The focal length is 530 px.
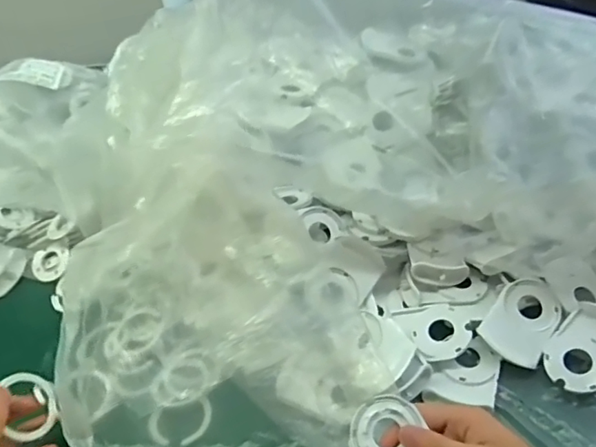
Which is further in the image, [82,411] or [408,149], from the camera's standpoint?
[408,149]

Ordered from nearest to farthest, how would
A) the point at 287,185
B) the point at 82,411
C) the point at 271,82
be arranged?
1. the point at 82,411
2. the point at 287,185
3. the point at 271,82

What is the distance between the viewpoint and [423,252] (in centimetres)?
51.5

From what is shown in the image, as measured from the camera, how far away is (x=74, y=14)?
1.294 m

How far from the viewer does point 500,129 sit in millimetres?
535

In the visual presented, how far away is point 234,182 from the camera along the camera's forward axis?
51.8 cm

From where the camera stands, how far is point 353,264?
0.508 meters

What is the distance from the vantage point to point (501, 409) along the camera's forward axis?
1.376 ft

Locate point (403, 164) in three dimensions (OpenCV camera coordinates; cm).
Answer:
(11.1, -6.1, 54.1)

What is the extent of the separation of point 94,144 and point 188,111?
0.167 metres

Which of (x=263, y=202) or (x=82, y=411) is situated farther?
(x=263, y=202)

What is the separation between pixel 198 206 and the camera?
1.687ft

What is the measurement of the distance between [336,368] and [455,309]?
0.404ft

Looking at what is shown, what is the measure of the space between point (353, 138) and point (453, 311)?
21.5 centimetres

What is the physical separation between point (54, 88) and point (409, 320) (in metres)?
0.516

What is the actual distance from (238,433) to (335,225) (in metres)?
0.220

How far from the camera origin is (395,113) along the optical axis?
0.551 metres

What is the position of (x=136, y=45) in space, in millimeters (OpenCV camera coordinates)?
(-183, -204, 632)

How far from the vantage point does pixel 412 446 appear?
1.160 ft

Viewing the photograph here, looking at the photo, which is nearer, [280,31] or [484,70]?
[484,70]

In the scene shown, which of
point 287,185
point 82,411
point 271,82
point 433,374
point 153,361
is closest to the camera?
point 82,411

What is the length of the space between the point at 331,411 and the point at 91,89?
1.690 ft

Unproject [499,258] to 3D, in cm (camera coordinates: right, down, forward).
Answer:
(19.1, 3.3, 47.9)
